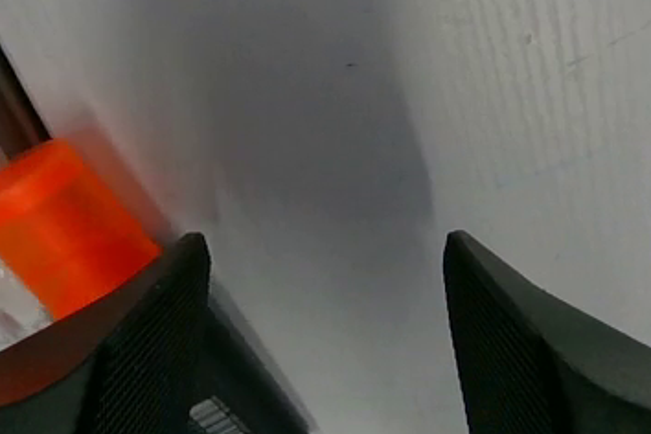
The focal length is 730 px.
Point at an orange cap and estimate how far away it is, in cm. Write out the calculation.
Location: (43, 212)
Endpoints: (11, 268), (105, 186)
Apparent span = √((105 - 11)² + (268 - 186)²) = 125 px
Actual span ≈ 2.3 cm
Depth = focal length · actual span / apparent span = 730 · 2.3 / 125 = 13.4 cm
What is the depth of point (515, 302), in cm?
10.3
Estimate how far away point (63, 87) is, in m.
0.140
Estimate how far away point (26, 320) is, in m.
0.160
